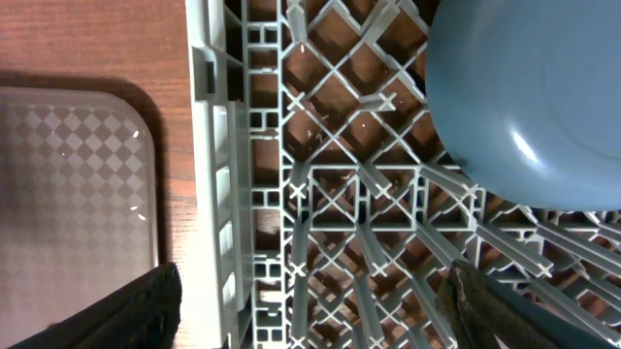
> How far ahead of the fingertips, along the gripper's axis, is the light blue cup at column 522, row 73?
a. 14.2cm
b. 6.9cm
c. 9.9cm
c. 9.9cm
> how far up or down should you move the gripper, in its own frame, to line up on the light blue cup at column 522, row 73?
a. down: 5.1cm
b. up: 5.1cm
b. up: 5.1cm
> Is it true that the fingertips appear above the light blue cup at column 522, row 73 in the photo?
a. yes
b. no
b. no
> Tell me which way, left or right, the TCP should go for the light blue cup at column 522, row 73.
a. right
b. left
a. right
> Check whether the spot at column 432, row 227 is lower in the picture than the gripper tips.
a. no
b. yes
a. no
